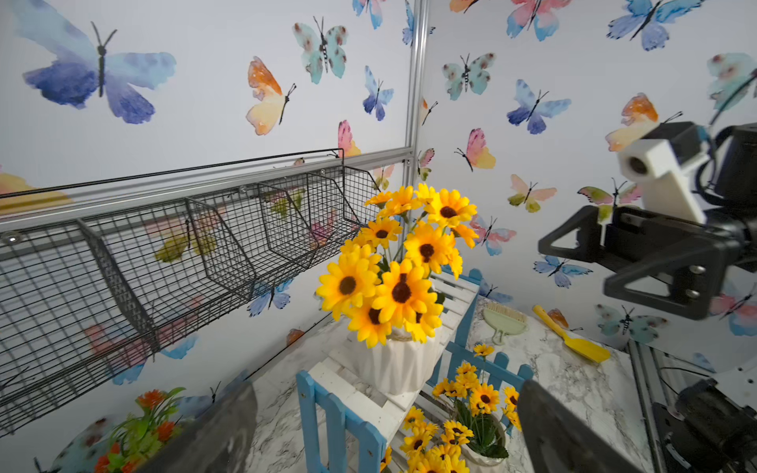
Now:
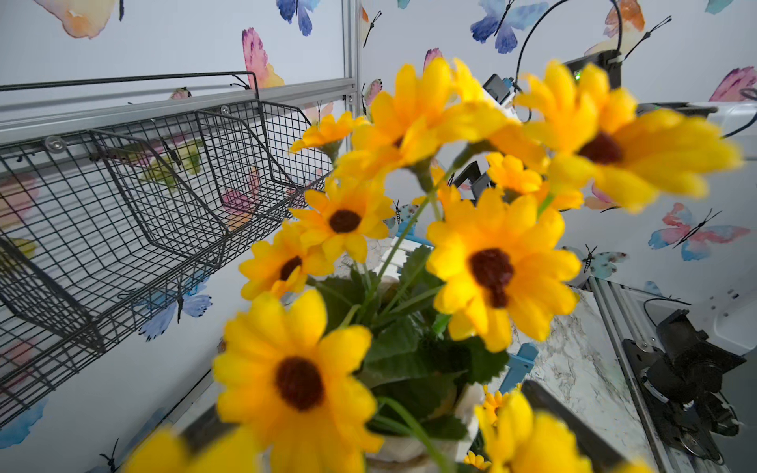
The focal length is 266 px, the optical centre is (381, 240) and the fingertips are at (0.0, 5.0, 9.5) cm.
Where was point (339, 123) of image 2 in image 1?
[385, 195]
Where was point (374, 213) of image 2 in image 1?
[391, 234]
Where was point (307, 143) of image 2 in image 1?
[371, 202]
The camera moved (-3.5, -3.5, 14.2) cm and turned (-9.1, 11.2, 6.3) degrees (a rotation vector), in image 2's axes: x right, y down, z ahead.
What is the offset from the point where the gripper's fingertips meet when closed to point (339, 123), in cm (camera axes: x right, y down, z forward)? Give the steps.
In image 1: (385, 195)
Lens distortion: small
With the camera's turn undone = (385, 195) rotated by (9.1, -11.2, -6.3) degrees = (324, 151)
Disparity in y = 151 − 123 = 28 px
Pixels from centre = 151 − 240 = -89 px
Depth = (focal length × move down − pixels from centre × move ahead) / disparity = (266 × (-3.5) − (-89) × 14.2) / 28 = (-931 − (-1263.8)) / 28 = 332.8 / 28 = 11.9 cm
Right of the camera ≈ -1.9 cm
Down from the camera ≈ -4.9 cm
Offset = (right, down, depth) − fingertips = (-1.9, -4.9, 11.9) − (0.0, 5.0, 9.5) = (-1.9, -9.9, 2.4) cm
Between the fingers? no
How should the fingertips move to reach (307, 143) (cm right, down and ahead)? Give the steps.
In image 1: (371, 202)
Lens distortion: small
With the camera's turn undone = (371, 202) rotated by (9.1, -11.2, -6.3) degrees = (310, 160)
Disparity in y = 160 − 143 = 17 px
Pixels from centre = 160 − 240 = -80 px
Depth = (focal length × move down − pixels from centre × move ahead) / disparity = (266 × (-3.5) − (-80) × 14.2) / 17 = (-931 − (-1136)) / 17 = 205 / 17 = 12.1 cm
Right of the camera ≈ -3.3 cm
Down from the camera ≈ -4.1 cm
Offset = (right, down, depth) − fingertips = (-3.3, -4.1, 12.1) − (0.0, 5.0, 9.5) = (-3.3, -9.1, 2.6) cm
Between the fingers? no
